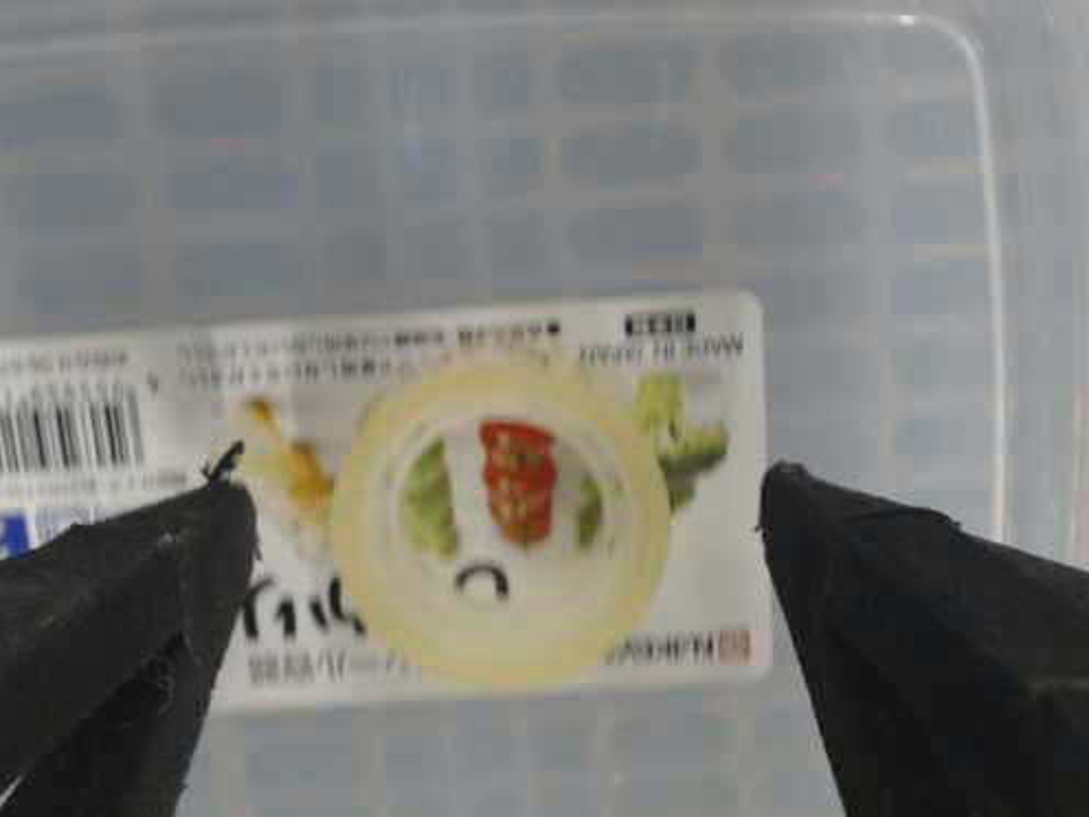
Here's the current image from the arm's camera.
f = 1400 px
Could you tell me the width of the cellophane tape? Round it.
4 cm
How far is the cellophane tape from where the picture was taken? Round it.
18 cm
